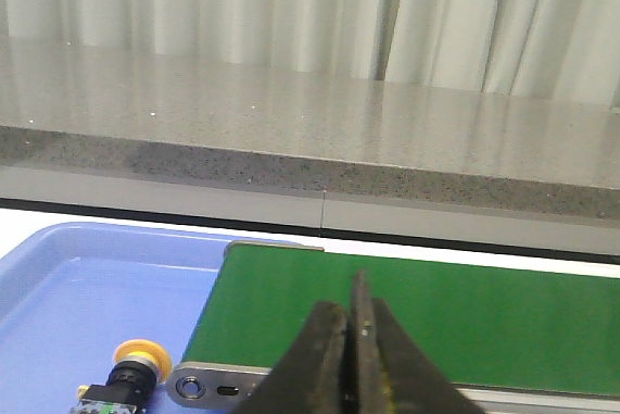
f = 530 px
Input: Is the button on the gripper's right or left side? Answer in a sentence.
Output: For the button, it's left.
Input: Is 30 cm more than the distance from the fingertips to the blue tray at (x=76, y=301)? Yes or no?
Output: No
Input: How far is the button from the tool's pointing line, up or down, in the wrist camera image? Tell me briefly.
Output: 13.9 cm down relative to the gripper axis.
Input: How far is the green conveyor belt displaced sideways from the gripper fingers? Tell me briefly.
Output: About 7.7 cm to the right.
Input: How far in the gripper's pointing direction does the button lie beyond the fingertips? Tell me briefly.
Output: 15.9 cm.
Input: The green conveyor belt: still ahead of the fingertips after they advance 30 cm in the direction they face? Yes or no?
Output: No
